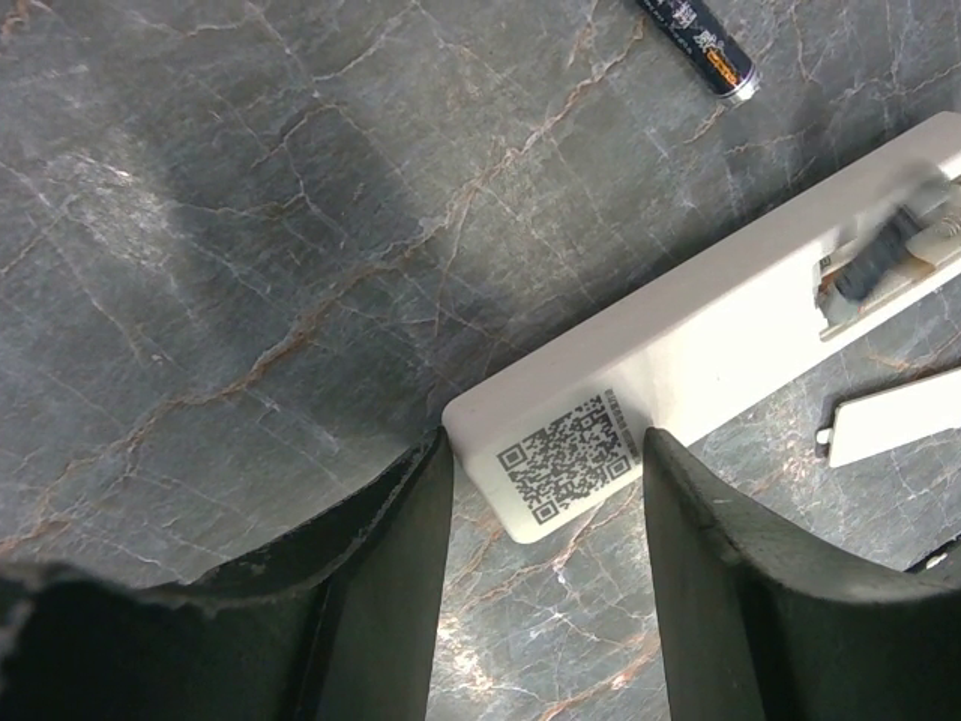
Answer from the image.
Euclidean distance to the QR code from fingertips (cm)	1
